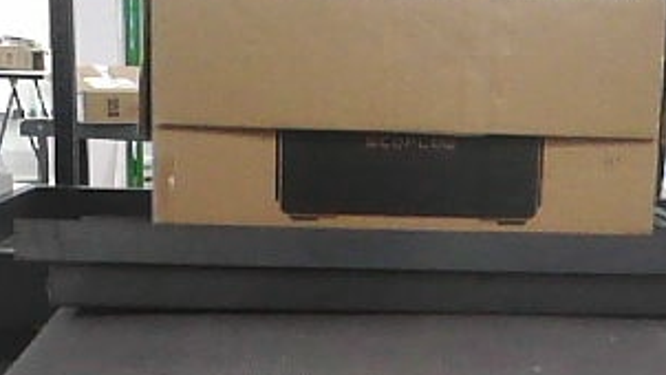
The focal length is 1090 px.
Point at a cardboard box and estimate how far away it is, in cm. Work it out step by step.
Position in the image: (336, 104)
Edge pixels: (150, 99), (657, 113)
Size in the image = sqrt((657 - 150)^2 + (113 - 99)^2) = 507 px
True size: about 45.2 cm
Distance from the camera = focal length * true size / size in the image = 1090 * 45.2 / 507 = 97.2 cm
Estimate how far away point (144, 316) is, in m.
0.971
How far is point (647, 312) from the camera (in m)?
0.996
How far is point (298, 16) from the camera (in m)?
0.952
